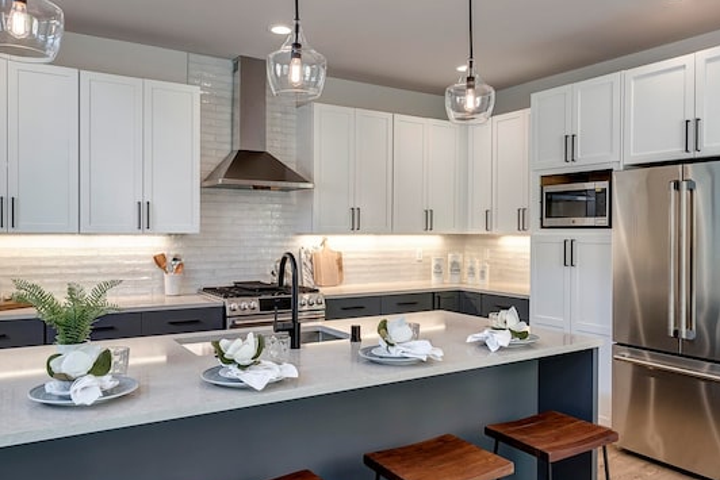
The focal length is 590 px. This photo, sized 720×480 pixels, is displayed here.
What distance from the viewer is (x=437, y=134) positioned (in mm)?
5365

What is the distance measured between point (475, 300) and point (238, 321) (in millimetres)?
2096

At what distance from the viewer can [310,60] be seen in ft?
7.35

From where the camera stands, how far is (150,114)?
4.03m

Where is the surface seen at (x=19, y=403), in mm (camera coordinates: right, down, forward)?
(-903, 435, 1585)

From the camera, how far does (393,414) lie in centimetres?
232

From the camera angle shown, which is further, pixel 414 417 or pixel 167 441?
pixel 414 417

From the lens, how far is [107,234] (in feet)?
13.2

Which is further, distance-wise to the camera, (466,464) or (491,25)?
(491,25)

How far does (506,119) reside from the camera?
16.2ft

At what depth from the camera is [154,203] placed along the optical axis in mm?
4046

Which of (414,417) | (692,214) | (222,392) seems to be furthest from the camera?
(692,214)

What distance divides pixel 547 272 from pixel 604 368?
0.77m

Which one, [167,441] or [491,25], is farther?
[491,25]

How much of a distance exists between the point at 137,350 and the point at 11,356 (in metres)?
0.43

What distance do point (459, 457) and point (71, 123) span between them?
315 centimetres

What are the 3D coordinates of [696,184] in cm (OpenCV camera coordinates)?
(185, -31, 317)

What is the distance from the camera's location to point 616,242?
11.8ft

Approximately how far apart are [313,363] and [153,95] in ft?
8.96

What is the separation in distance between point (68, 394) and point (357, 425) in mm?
1060

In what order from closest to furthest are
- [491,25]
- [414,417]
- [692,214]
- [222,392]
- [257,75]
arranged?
1. [222,392]
2. [414,417]
3. [692,214]
4. [491,25]
5. [257,75]

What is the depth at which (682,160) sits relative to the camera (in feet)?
11.1

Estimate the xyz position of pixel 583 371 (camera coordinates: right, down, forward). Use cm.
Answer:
(99, 58, 255)
